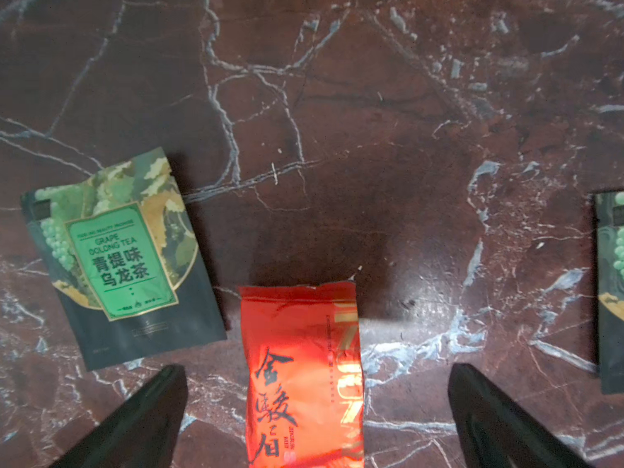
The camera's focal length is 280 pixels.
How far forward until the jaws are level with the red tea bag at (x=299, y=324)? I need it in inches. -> Roughly 1.1 inches
